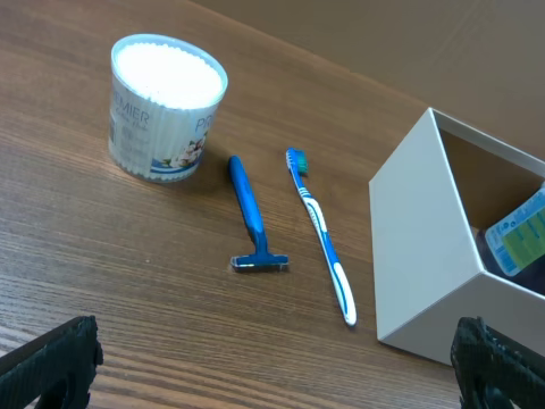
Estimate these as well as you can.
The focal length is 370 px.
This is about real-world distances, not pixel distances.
Between pixel [14, 127] and pixel [128, 294], how far is it?
16 centimetres
How far away from the viewer does pixel [469, 339] sit?
9 centimetres
How far apart are pixel [394, 106] and pixel [443, 109] in real space, point to point?
13 centimetres
Measured from the camera, is pixel [14, 127] farther than pixel [394, 106]?
no
